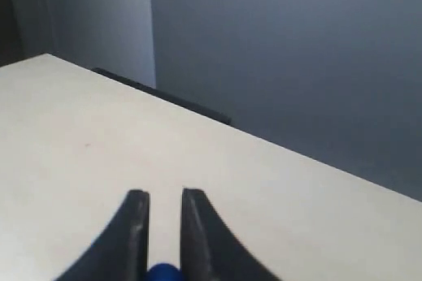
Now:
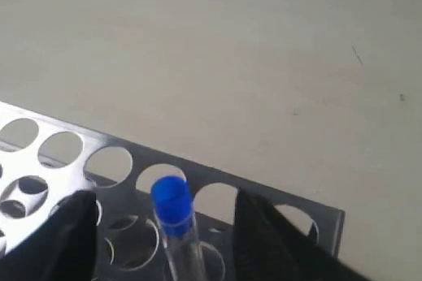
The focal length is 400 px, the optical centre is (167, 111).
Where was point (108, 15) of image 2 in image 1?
[243, 207]
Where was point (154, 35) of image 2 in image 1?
[286, 241]
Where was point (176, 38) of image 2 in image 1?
[307, 250]
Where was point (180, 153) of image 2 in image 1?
out of view
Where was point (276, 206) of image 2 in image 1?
on the gripper
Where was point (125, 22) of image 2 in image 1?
[259, 219]
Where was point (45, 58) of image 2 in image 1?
hidden
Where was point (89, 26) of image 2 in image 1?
[226, 216]
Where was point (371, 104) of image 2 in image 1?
out of view
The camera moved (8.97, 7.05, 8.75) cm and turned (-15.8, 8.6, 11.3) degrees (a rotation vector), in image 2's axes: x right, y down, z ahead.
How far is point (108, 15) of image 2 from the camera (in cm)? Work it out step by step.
In image 1: (243, 207)
Lens distortion: small
Corrected for the turn = (243, 207) rotated by (15.8, -8.6, -11.3) degrees = (187, 85)
Disparity in x = 187 − 108 = 79 px
Pixels from centre = 187 − 167 = 20 px
Depth = (focal length × move right − pixels from centre × move ahead) / disparity = (400 × 8.97 − 20 × 8.75) / 79 = (3588 − 175) / 79 = 3413 / 79 = 43.2 cm
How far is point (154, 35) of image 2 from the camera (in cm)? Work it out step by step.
In image 1: (286, 241)
Lens distortion: small
Corrected for the turn = (286, 241) rotated by (15.8, -8.6, -11.3) degrees = (230, 107)
Disparity in x = 230 − 154 = 76 px
Pixels from centre = 230 − 167 = 63 px
Depth = (focal length × move right − pixels from centre × move ahead) / disparity = (400 × 8.97 − 63 × 8.75) / 76 = (3588 − 551.25) / 76 = 3036.75 / 76 = 40.0 cm
